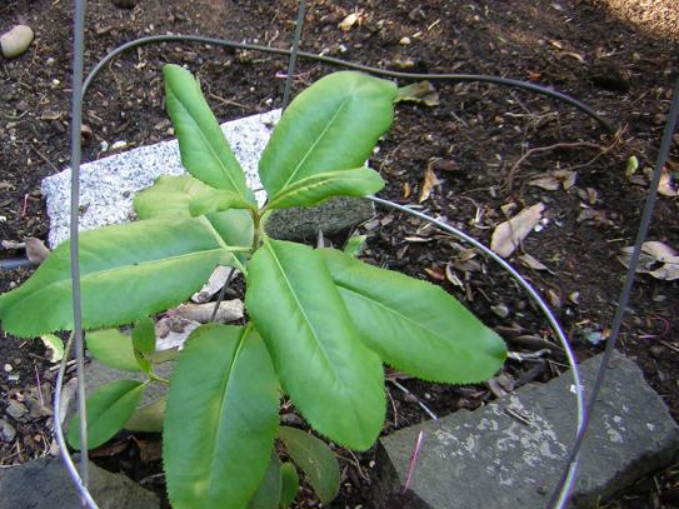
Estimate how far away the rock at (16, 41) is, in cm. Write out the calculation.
Endpoints: (0, 39), (33, 39)
Real size ≈ 3.8 cm
Size in the image = 33 - 0 = 33 px
Focal length ≈ 830 px
Distance = focal length · real size / size in the image = 830 · 3.8 / 33 = 95.6 cm
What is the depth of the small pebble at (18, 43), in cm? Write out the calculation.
Endpoints: (0, 39), (33, 39)
Real size ≈ 3.8 cm
Size in the image = 33 - 0 = 33 px
Distance = focal length · real size / size in the image = 830 · 3.8 / 33 = 95.6 cm
